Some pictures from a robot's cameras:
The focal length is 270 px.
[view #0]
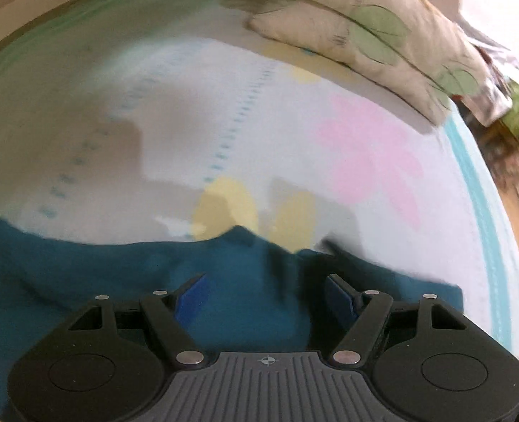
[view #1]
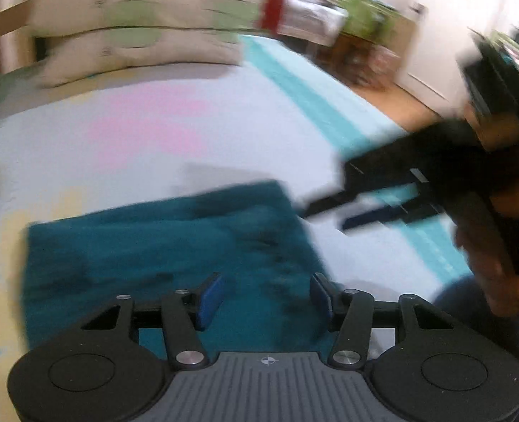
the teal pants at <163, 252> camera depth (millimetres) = 218
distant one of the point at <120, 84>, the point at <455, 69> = point at <455, 69>
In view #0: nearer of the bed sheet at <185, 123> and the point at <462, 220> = bed sheet at <185, 123>
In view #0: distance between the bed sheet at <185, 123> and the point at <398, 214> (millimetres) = 294
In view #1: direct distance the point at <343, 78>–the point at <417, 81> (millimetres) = 1117
